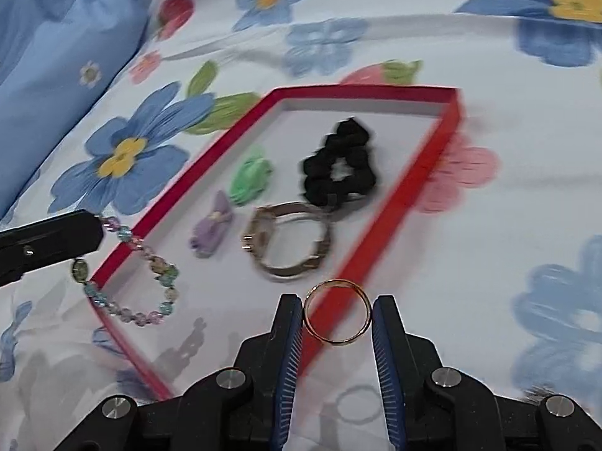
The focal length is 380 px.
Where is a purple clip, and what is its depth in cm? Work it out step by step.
Pixel: (213, 230)
Endpoints: (194, 255), (230, 202)
Size in pixels = √((230 - 194)² + (255 - 202)²) = 64 px
Physical size ≈ 5.2 cm
Depth = focal length × physical size / size in pixels = 380 × 5.2 / 64 = 30.9 cm
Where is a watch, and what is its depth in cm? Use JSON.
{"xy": [289, 244], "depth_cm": 26.6}
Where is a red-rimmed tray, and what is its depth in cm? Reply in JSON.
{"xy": [389, 209], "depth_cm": 22.4}
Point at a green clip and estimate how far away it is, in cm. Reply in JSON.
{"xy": [251, 174], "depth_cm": 32.5}
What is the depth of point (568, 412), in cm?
6.2
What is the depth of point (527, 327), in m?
0.17
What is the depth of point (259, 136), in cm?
37.9
